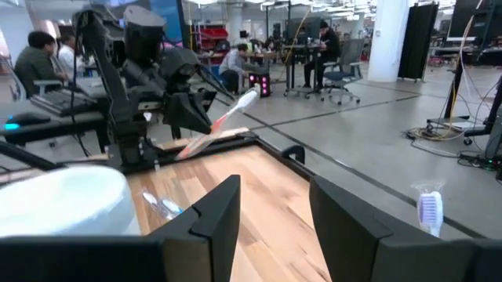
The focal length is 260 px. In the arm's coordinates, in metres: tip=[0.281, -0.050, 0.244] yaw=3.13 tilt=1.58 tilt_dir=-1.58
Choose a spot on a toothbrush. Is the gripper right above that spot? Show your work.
Toothbrush: at (429, 206)
Going straight down, the gripper lands: below the picture
Offset right in the picture ≈ 0.140 m
Offset up in the picture ≈ 0.091 m
Picture right, in the arm's axes = (cos(yaw), sin(yaw)) = (cos(3.13), sin(3.13)) = (-1.000, 0.012)
Picture up, in the arm's axes = (-sin(yaw), cos(yaw)) = (-0.012, -1.000)
Move = offset right * picture right + offset up * picture up = 0.140 * (-1.000, 0.012) + 0.091 * (-0.012, -1.000) = (-0.141, -0.089) m
New position = tip + move = (0.281, -0.050) + (-0.141, -0.089) = (0.140, -0.139) m
Distance to move = sqrt((-0.141)^2 + (-0.089)^2) = 0.167 m
Lined up (within 0.02 m)? 0.167 >= 0.02, so no
